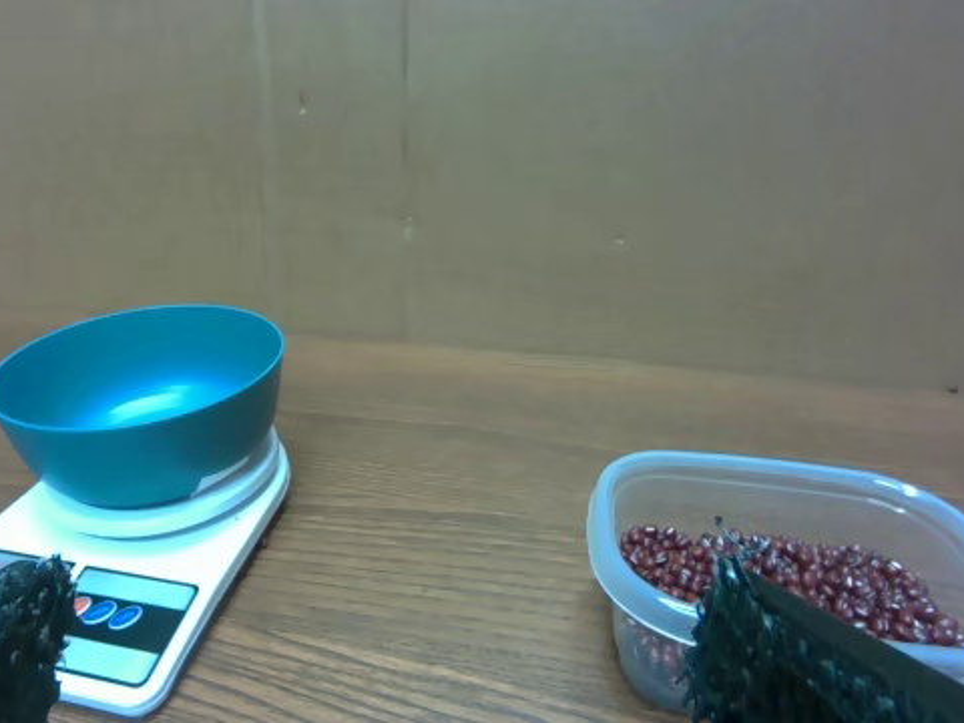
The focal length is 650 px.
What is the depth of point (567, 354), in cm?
61.9
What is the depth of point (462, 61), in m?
0.546
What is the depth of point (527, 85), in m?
0.540
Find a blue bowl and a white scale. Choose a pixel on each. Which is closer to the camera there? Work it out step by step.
Blue bowl: pixel (129, 400), depth ≈ 45.0 cm
White scale: pixel (161, 555), depth ≈ 34.4 cm
Comparison: 34.4 < 45.0
Answer: white scale
